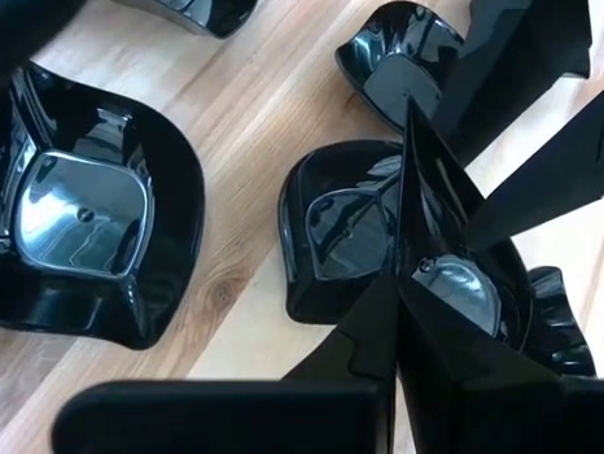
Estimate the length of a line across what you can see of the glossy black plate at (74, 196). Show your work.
Actual span ≈ 9.8 cm
Opposite edges: (47, 331), (87, 86)
Span in the image = √((87 − 47)² + (331 − 86)²) = 248 px
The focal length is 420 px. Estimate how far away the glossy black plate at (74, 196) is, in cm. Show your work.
Depth = focal length × actual span / span in the image = 420 × 9.8 / 248 = 16.6 cm
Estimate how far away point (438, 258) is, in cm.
12.1
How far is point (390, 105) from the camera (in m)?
0.233
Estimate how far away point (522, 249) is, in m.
0.289
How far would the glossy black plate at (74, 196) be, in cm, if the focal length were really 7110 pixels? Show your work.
Depth = focal length × actual span / span in the image = 7110 × 9.8 / 248 = 281.0 cm
